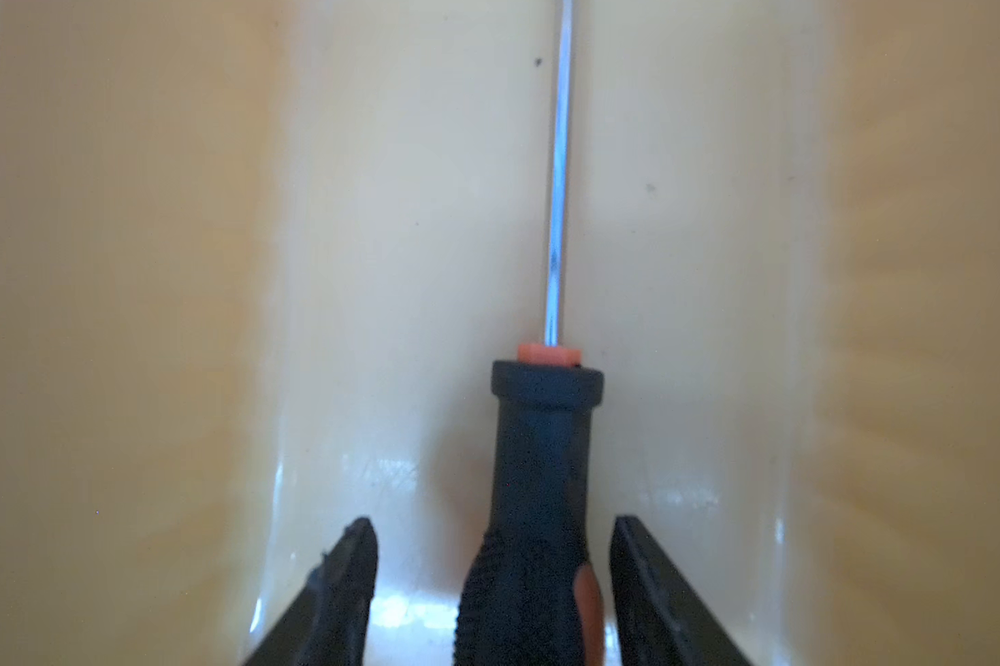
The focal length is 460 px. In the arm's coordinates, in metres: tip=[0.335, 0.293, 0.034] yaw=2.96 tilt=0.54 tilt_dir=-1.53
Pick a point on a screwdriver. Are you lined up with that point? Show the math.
Screwdriver: pixel (531, 605)
Spot straight below the gripper: (490, 538)
Gap right in the image ≈ 0.009 m
Gap up in the image ≈ -0.007 m
Image right, in the arm's axes = (cos(yaw), sin(yaw)) = (cos(2.96), sin(2.96)) = (-0.984, 0.181)
Image up, in the arm's axes = (-sin(yaw), cos(yaw)) = (-0.181, -0.984)
Move = gap right × image right + gap up × image up = 0.009 × (-0.984, 0.181) + (-0.007) × (-0.181, -0.984) = (-0.008, 0.009) m
Goal = tip + move = (0.335, 0.293) + (-0.008, 0.009) = (0.327, 0.302) m
Distance to move = √((-0.008)² + 0.009²) = 0.012 m
Lined up (within 0.02 m)? 0.012 < 0.02, so yes
